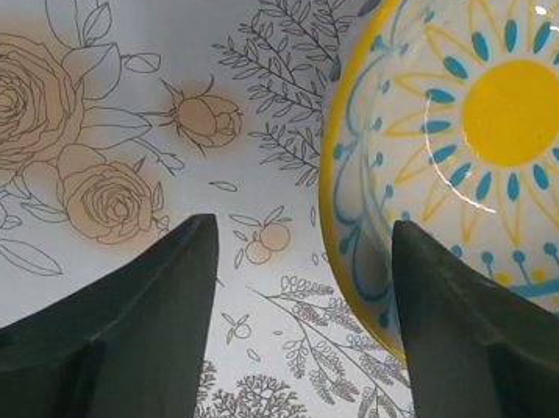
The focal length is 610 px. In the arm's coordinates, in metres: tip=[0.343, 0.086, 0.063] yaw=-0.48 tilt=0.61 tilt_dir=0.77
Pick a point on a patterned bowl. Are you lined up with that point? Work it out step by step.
Patterned bowl: pixel (555, 106)
Going straight down, the gripper lands at: (302, 234)
Error right in the picture ≈ 0.076 m
Error up in the picture ≈ 0.025 m
Picture right, in the arm's axes = (cos(yaw), sin(yaw)) = (cos(-0.48), sin(-0.48)) = (0.887, -0.462)
Picture up, in the arm's axes = (-sin(yaw), cos(yaw)) = (0.462, 0.887)
Move = error right · picture right + error up · picture up = 0.076 · (0.887, -0.462) + 0.025 · (0.462, 0.887) = (0.079, -0.013) m
Goal = tip + move = (0.343, 0.086) + (0.079, -0.013) = (0.422, 0.073) m
Distance to move = √(0.079² + (-0.013)²) = 0.080 m
Lined up (within 0.02 m)? 0.080 ≥ 0.02, so no
